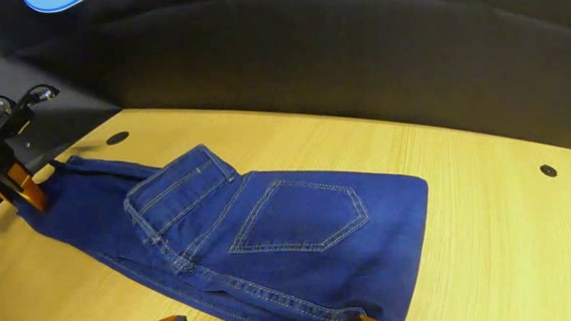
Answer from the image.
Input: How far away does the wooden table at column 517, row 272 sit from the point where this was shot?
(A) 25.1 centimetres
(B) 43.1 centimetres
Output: (A)
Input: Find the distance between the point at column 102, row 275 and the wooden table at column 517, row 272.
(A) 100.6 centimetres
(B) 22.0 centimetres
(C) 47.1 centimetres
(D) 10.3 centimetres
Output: (C)
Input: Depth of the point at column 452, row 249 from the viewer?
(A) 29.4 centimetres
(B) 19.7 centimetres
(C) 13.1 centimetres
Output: (A)
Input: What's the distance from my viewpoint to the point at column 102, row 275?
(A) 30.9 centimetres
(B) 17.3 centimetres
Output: (A)
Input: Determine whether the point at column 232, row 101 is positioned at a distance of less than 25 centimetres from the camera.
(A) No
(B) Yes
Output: (A)
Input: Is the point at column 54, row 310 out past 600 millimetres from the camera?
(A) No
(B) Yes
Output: (A)
